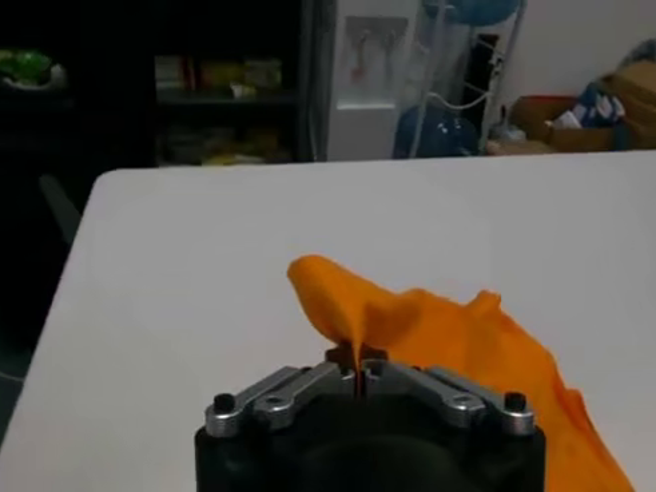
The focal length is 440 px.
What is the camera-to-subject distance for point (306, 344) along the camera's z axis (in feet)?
1.271

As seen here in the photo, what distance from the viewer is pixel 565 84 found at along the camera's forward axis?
231.5 centimetres

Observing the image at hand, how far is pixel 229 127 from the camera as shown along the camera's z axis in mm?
1956

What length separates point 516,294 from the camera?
17.85 inches

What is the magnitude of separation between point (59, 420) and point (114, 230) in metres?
0.224

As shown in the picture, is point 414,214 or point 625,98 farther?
point 625,98

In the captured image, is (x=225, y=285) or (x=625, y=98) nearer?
(x=225, y=285)

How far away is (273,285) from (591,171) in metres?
0.548

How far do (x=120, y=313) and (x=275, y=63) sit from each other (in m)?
1.585

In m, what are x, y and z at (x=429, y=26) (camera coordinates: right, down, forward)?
(0.407, -0.880, 1.751)

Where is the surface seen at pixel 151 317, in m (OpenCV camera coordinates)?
(-0.159, 0.065, 0.397)

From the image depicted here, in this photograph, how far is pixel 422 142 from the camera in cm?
189.4

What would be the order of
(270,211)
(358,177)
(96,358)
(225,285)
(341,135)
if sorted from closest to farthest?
(96,358) < (225,285) < (270,211) < (358,177) < (341,135)

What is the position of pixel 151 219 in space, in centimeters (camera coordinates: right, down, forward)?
(-20.2, -3.0, 50.4)

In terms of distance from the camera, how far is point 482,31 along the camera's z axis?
1.967 metres

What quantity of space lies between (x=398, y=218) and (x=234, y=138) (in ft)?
5.071

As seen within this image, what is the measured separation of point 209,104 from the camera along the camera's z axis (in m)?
1.616

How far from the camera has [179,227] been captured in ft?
1.632

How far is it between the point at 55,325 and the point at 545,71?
2505 mm

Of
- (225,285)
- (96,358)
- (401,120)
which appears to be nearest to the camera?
(96,358)

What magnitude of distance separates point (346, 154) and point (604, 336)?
1.473 meters

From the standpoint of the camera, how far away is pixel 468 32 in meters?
1.974

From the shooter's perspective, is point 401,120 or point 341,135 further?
point 401,120
